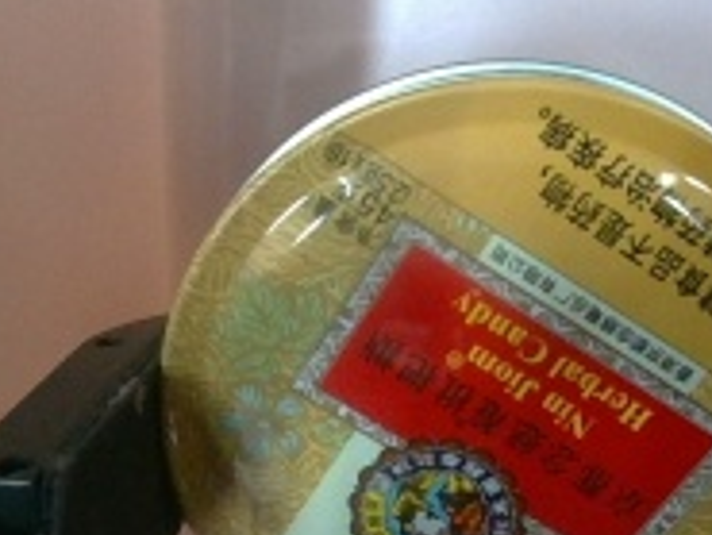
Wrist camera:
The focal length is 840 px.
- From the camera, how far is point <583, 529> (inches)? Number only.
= 3.2
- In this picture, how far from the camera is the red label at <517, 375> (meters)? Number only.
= 0.079
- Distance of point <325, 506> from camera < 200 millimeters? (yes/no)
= Yes.
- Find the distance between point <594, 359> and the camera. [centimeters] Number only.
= 7.8
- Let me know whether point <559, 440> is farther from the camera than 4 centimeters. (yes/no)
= Yes.
